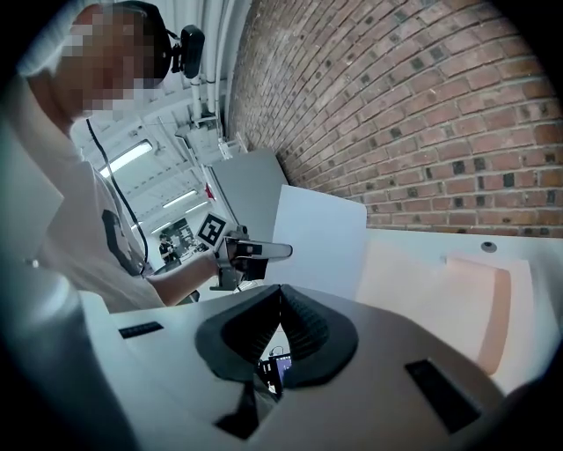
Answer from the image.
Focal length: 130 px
What's the camera depth reading for the spot at 314,243? Report lengths in cm. Round it. Reply in plain English.
=> Around 27cm.
How far from the camera would you say the spot at 331,181 is? Report lengths in cm. Round it. Reply in plain English.
=> Around 75cm.
In terms of distance to the camera, which is greater: the spot at 320,184 or the spot at 171,287? Reply in plain English.
=> The spot at 320,184 is more distant.
Not the pixel distance, the real one: how far is the spot at 331,181 from the spot at 296,225? Report lengths in cm. Round it. Reply in plain English.
=> Just about 61cm.
How much distance separates the camera from the spot at 305,135? Report lengths in cm. Round it. Reply in plain English.
=> It's about 73cm away.
The spot at 296,236 — depth? Report lengths in cm. Round it. Reply in plain English.
=> Its depth is about 27cm.
Determine the distance from the spot at 171,287 to the spot at 296,236. Report lengths in cm. Round it. Reply in plain English.
=> 30cm
